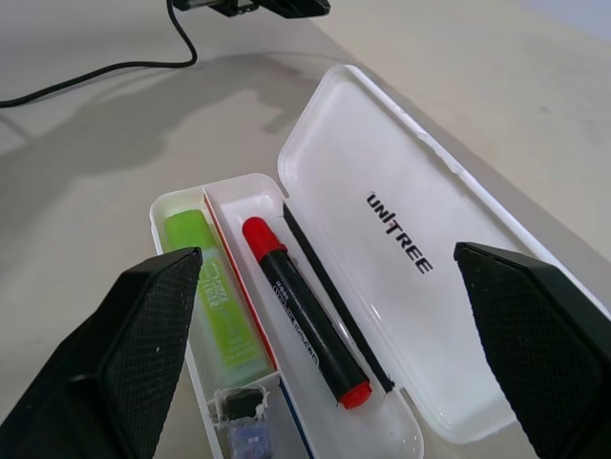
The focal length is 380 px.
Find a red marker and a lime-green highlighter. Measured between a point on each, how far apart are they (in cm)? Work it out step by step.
Red marker: pixel (303, 314), depth ≈ 20.2 cm
Lime-green highlighter: pixel (213, 297), depth ≈ 20.4 cm
Gap across the image ≈ 4.9 cm
Depth gap = 20.4 − 20.2 = 0.2 cm
Distance = √(gap across the image² + depth gap²) = √(4.9² + 0.2²) = 4.9 cm
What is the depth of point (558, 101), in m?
0.423
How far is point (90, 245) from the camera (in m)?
0.240
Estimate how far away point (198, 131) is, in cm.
31.8
